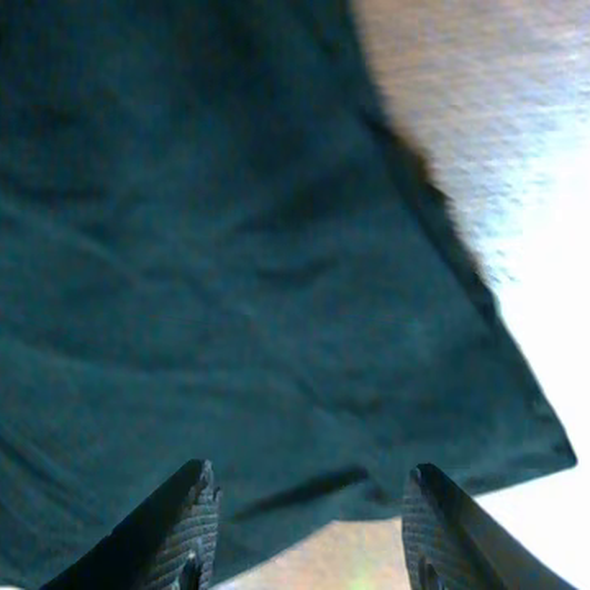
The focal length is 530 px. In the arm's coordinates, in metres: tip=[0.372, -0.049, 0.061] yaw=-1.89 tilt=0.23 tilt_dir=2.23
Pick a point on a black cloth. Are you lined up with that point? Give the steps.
Black cloth: pixel (133, 277)
Going straight down, the gripper lands at: (342, 271)
Offset right in the picture ≈ -0.065 m
Offset up in the picture ≈ -0.009 m
Picture right, in the arm's axes = (cos(yaw), sin(yaw)) = (cos(-1.89), sin(-1.89)) = (-0.314, -0.949)
Picture up, in the arm's axes = (-sin(yaw), cos(yaw)) = (0.949, -0.314)
Move = offset right × picture right + offset up × picture up = -0.065 × (-0.314, -0.949) + (-0.009) × (0.949, -0.314) = (0.012, 0.065) m
Target = tip + move = (0.372, -0.049) + (0.012, 0.065) = (0.384, 0.016) m
Length of the move = √(0.012² + 0.065²) = 0.066 m
Lined up (within 0.02 m)? 0.066 ≥ 0.02, so no
